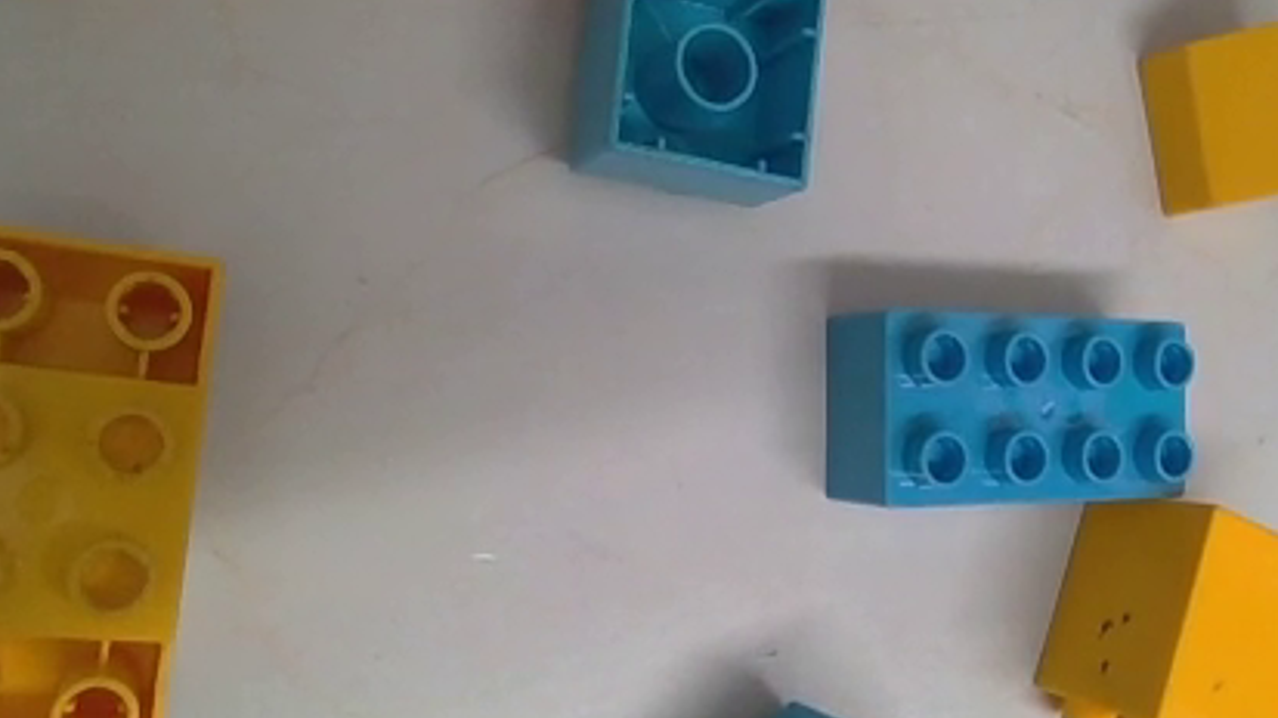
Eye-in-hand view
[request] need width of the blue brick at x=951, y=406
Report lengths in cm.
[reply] I'd estimate 3.0 cm.
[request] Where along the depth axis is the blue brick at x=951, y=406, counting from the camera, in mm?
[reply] That's 197 mm.
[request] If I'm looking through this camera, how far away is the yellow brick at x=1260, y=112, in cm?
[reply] About 22.5 cm from the camera.
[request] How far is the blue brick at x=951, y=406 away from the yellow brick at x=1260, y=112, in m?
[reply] They're about 0.088 m apart.
